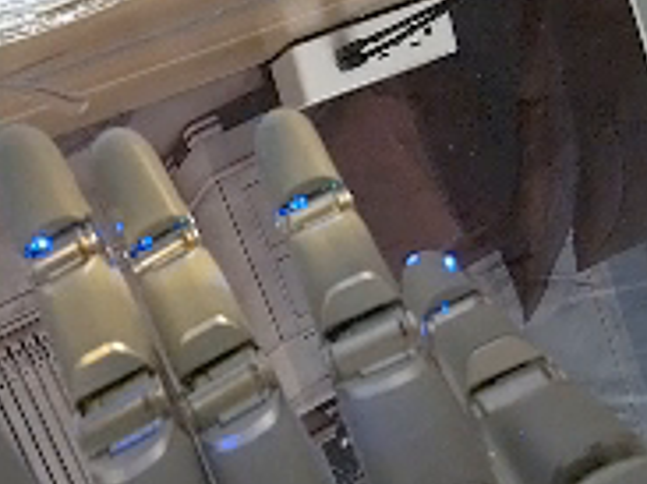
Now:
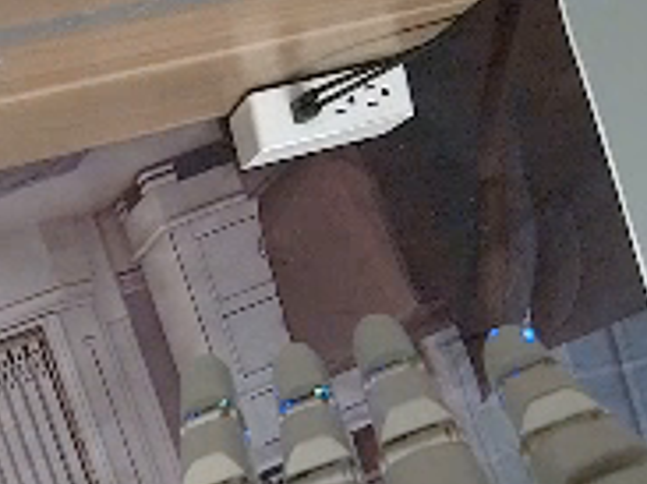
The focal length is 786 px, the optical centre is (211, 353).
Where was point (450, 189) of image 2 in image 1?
[493, 113]
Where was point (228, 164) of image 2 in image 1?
[271, 110]
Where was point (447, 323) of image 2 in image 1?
[490, 248]
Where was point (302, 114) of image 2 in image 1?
[347, 63]
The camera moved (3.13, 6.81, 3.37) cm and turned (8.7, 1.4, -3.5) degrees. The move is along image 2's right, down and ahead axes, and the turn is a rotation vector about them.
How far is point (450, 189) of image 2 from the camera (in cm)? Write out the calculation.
In image 1: (493, 113)
Lens distortion: small, but non-square pixels can throw off triangulation
Depth ~ 77.3 cm
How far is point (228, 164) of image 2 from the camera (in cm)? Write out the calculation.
In image 1: (271, 110)
Lens distortion: small, but non-square pixels can throw off triangulation
Depth ~ 72.3 cm
